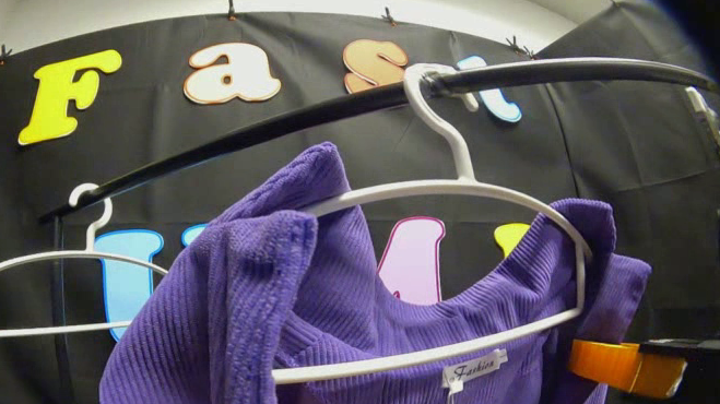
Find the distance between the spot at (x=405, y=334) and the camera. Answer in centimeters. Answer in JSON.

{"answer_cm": 21.0}

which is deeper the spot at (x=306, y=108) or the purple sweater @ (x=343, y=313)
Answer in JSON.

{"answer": "spot at (x=306, y=108)"}

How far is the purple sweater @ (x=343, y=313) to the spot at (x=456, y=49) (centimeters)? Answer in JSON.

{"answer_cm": 120.2}

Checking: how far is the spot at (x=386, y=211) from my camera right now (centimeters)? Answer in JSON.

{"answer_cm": 79.7}

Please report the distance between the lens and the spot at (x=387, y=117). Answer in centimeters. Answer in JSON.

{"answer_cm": 89.2}

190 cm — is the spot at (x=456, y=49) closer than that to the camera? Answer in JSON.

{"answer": true}

